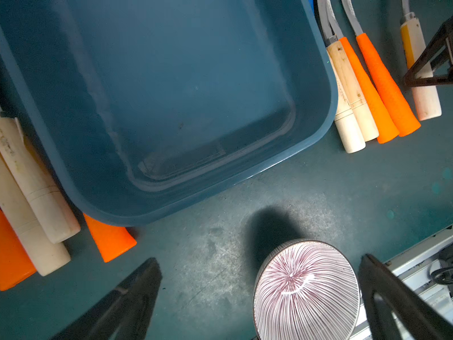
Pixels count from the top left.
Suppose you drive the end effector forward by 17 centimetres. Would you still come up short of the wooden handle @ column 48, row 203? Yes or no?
No

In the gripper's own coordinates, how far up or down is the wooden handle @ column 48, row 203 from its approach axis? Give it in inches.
1.1 inches down

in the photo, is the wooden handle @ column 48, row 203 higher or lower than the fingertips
Higher

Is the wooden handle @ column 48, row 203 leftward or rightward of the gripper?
Left

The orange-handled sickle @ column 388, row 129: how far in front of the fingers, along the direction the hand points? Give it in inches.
Approximately 7.2 inches

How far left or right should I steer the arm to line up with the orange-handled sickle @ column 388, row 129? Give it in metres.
0.180 metres right

